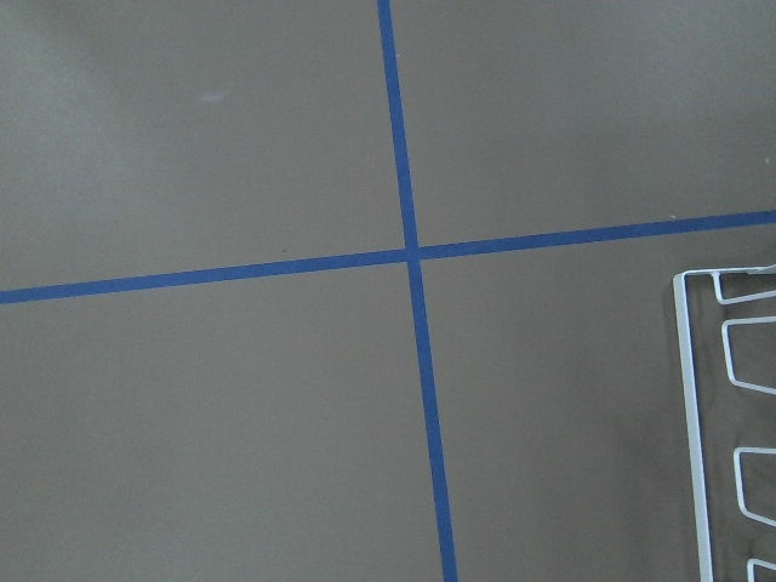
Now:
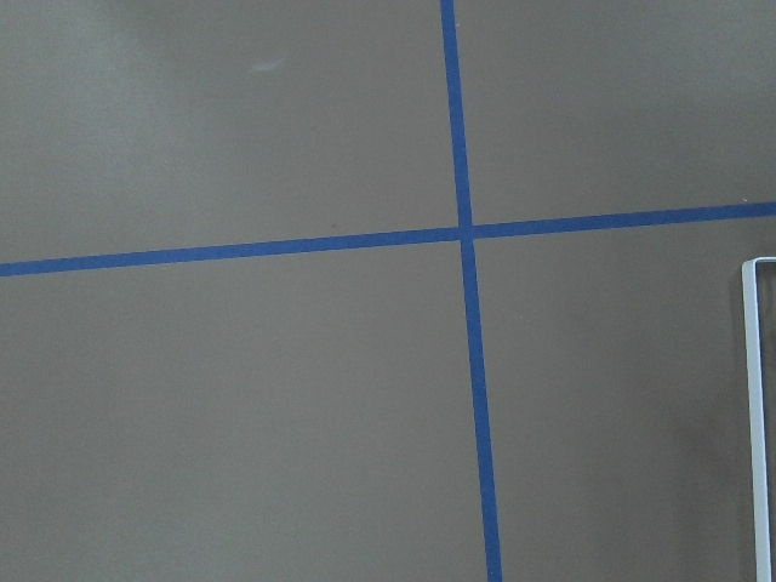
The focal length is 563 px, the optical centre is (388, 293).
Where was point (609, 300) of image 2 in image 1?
[550, 315]
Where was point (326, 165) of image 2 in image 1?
[276, 192]
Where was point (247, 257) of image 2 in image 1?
[200, 284]
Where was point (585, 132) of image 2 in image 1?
[522, 156]
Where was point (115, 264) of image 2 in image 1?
[68, 295]
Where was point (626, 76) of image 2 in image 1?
[559, 102]
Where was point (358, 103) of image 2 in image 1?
[305, 131]
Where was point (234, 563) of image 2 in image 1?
out of view
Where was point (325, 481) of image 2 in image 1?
[282, 503]
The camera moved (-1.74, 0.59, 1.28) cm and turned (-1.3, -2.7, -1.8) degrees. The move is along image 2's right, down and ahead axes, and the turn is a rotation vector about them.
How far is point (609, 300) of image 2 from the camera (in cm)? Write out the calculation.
In image 1: (550, 315)
Lens distortion: small
Without the rotation = (550, 315) rotated by (1.3, 2.7, 1.8) degrees = (578, 308)
Disparity in x = 578 - 609 = -31 px
Pixels from centre = 578 - 388 = 190 px
Depth = (focal length * move right - pixels from centre * move ahead) / disparity = (563 * (-1.74) - 190 * 1.28) / (-31) = (-979.62 - 243.2) / (-31) = -1222.82 / (-31) = 39.4 cm
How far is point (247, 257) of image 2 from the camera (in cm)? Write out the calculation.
In image 1: (200, 284)
Lens distortion: small
Without the rotation = (200, 284) rotated by (1.3, 2.7, 1.8) degrees = (229, 266)
Disparity in x = 229 - 247 = -18 px
Pixels from centre = 229 - 388 = -159 px
Depth = (focal length * move right - pixels from centre * move ahead) / disparity = (563 * (-1.74) - (-159) * 1.28) / (-18) = (-979.62 - (-203.52)) / (-18) = -776.1 / (-18) = 43.1 cm
